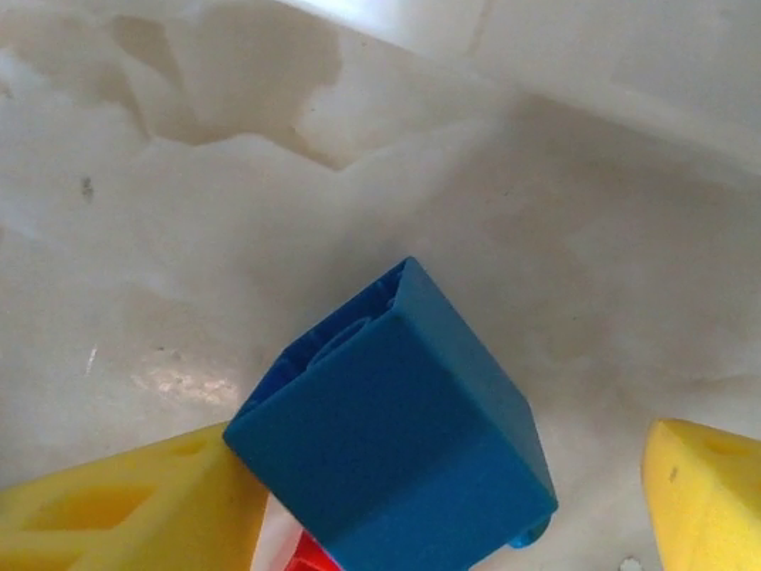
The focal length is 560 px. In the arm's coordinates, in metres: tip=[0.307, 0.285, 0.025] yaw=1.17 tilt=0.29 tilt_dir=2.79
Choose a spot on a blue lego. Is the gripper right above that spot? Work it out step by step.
Blue lego: at (389, 432)
Going straight down, the gripper lands at: (458, 447)
Gap right in the image ≈ -0.009 m
Gap up in the image ≈ 0.011 m
Image right, in the arm's axes = (cos(yaw), sin(yaw)) = (cos(1.17), sin(1.17)) = (0.390, 0.921)
Image up, in the arm's axes = (-sin(yaw), cos(yaw)) = (-0.921, 0.390)
Move = gap right × image right + gap up × image up = -0.009 × (0.390, 0.921) + 0.011 × (-0.921, 0.390) = (-0.014, -0.004) m
Target = tip + move = (0.307, 0.285) + (-0.014, -0.004) = (0.293, 0.281) m
Distance to move = √((-0.014)² + (-0.004)²) = 0.015 m
Lined up (within 0.02 m)? 0.015 < 0.02, so yes
